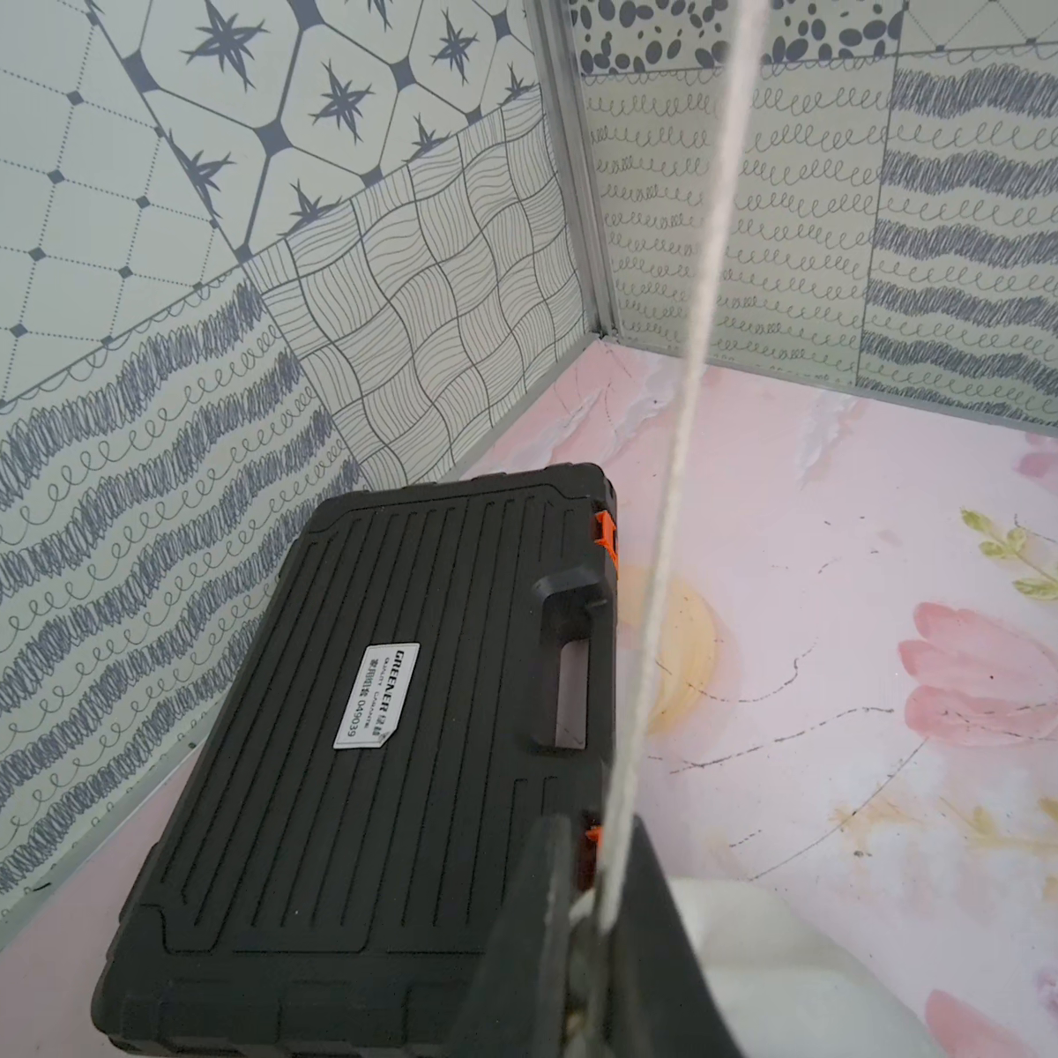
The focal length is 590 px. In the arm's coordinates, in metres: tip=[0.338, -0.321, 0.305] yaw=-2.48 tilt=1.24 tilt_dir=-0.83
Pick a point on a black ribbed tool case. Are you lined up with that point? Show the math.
Black ribbed tool case: pixel (319, 887)
Where the gripper would land, going straight down: (728, 1039)
Error right in the picture ≈ -0.201 m
Error up in the picture ≈ 0.058 m
Picture right, in the arm's axes = (cos(yaw), sin(yaw)) = (cos(-2.48), sin(-2.48)) = (-0.789, -0.614)
Picture up, in the arm's axes = (-sin(yaw), cos(yaw)) = (0.614, -0.789)
Move = error right × picture right + error up × picture up = -0.201 × (-0.789, -0.614) + 0.058 × (0.614, -0.789) = (0.194, 0.078) m
Target = tip + move = (0.338, -0.321) + (0.194, 0.078) = (0.532, -0.243) m
Length of the move = √(0.194² + 0.078²) = 0.209 m
Lined up (within 0.02 m)? 0.209 ≥ 0.02, so no
